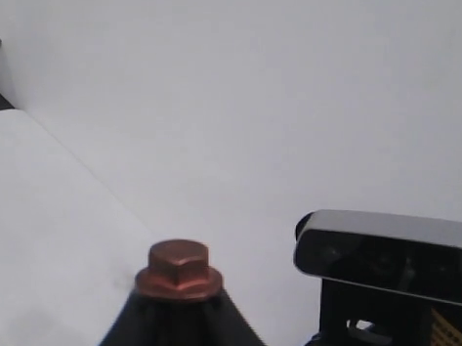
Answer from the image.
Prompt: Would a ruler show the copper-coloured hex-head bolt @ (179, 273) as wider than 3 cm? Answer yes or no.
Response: no

